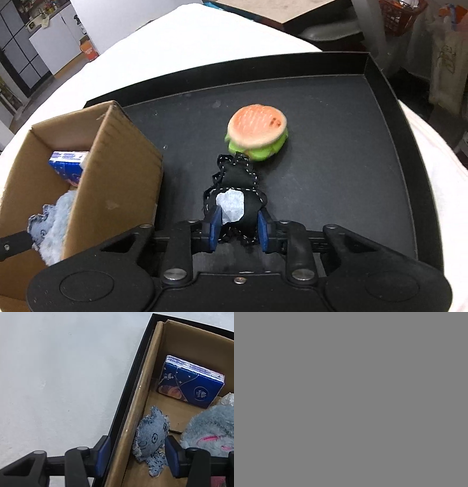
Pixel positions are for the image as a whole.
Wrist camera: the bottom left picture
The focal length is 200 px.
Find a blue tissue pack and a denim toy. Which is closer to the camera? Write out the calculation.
Blue tissue pack: pixel (190, 385), depth ≈ 21.8 cm
Denim toy: pixel (150, 436), depth ≈ 18.2 cm
Comparison: 18.2 < 21.8
Closer: denim toy
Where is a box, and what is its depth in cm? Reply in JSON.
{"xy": [207, 343], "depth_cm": 19.7}
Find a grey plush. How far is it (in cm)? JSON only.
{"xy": [229, 428], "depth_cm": 16.8}
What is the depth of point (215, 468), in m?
0.091
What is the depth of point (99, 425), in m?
0.237
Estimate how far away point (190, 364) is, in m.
0.216
